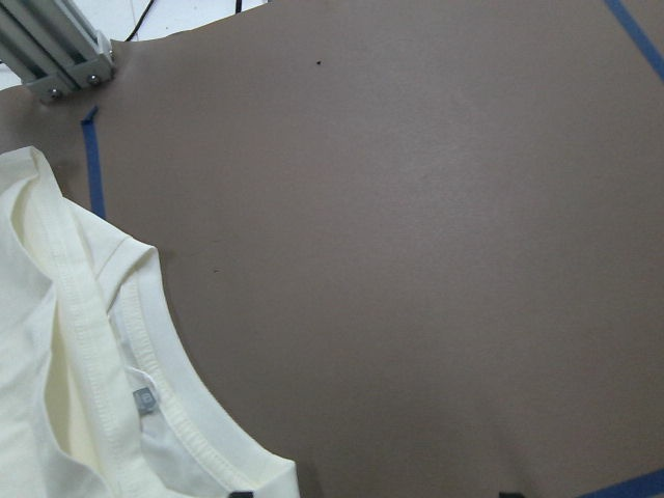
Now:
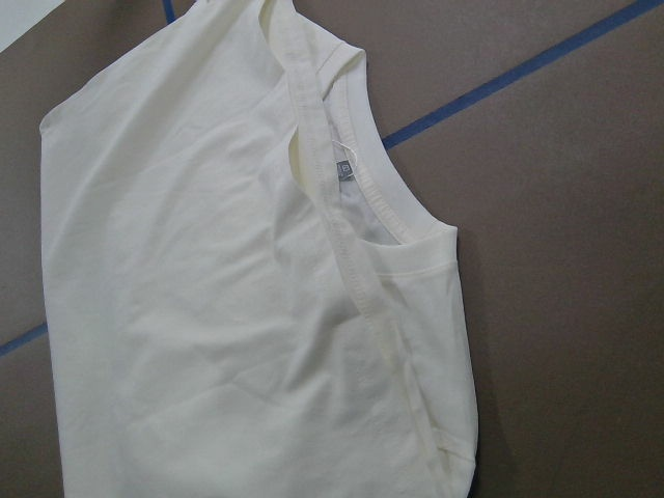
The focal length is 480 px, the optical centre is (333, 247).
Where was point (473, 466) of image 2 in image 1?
out of view
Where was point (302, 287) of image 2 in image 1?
out of view
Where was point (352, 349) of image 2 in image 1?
out of view
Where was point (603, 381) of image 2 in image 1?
out of view
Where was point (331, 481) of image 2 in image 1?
out of view
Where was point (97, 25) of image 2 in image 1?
out of view
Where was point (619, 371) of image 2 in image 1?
out of view
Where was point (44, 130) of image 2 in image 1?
out of view
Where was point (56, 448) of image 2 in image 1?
out of view
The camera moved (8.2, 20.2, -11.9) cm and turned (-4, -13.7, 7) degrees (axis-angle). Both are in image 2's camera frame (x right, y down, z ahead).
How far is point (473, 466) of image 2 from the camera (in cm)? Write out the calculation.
Same point in image 1: out of view, so can't triangulate
Estimated depth ≈ 26.5 cm
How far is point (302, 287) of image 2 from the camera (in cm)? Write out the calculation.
Same point in image 1: out of view, so can't triangulate
Estimated depth ≈ 33.0 cm
